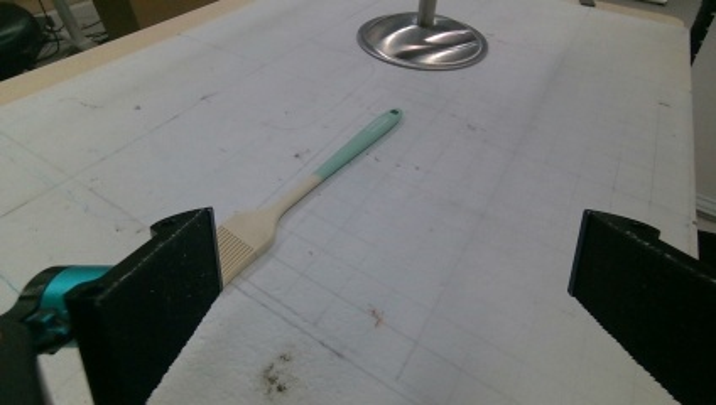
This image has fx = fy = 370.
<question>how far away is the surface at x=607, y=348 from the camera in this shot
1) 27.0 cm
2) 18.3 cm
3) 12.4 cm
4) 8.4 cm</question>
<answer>2</answer>
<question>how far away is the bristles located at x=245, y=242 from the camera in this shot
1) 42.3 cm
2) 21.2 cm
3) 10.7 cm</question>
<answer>2</answer>
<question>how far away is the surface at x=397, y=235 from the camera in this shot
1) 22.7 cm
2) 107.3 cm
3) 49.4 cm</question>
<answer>1</answer>
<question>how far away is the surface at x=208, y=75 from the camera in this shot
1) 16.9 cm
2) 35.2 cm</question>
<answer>2</answer>
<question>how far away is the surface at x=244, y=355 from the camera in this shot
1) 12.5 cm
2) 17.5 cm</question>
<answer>2</answer>
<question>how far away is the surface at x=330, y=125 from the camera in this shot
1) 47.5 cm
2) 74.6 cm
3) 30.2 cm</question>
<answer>3</answer>
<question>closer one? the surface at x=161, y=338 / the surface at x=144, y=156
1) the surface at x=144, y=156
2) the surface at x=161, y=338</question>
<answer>2</answer>
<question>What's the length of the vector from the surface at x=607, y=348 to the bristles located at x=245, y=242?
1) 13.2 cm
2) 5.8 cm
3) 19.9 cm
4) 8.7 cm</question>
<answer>3</answer>
